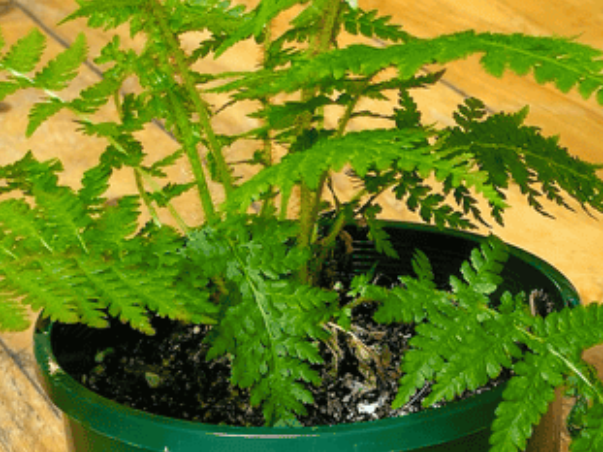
> Estimate the distance between the camera and the pot rim at column 291, row 435. In mm, please.
821
